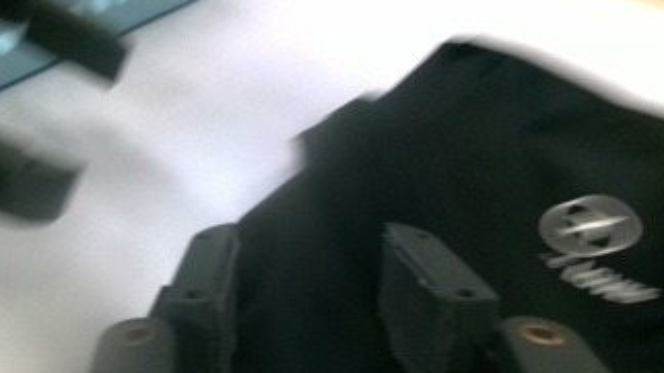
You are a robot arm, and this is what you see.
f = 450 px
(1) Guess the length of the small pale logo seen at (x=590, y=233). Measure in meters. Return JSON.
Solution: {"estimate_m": 0.037}
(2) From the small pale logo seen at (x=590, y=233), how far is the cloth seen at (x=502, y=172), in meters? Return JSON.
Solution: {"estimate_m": 0.040}
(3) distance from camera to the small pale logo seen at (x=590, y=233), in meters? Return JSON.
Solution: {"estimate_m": 0.164}
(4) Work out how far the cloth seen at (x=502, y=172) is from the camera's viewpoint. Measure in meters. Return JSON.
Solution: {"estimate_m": 0.186}
